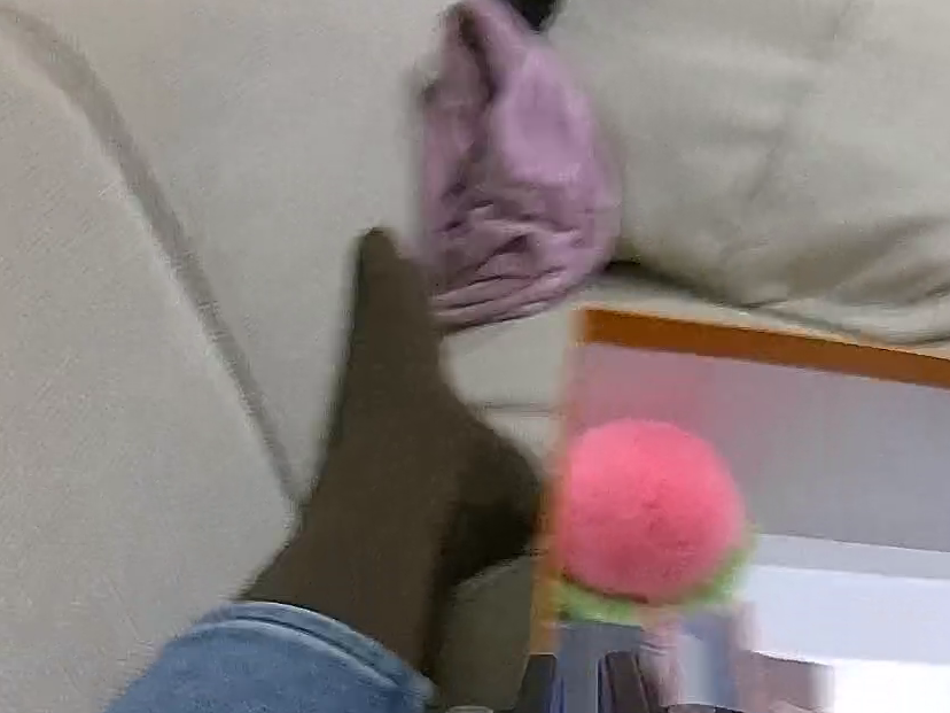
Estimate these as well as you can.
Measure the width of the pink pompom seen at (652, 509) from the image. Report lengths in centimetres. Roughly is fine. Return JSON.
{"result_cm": 8}
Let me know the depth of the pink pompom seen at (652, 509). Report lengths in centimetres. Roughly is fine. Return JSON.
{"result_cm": 34}
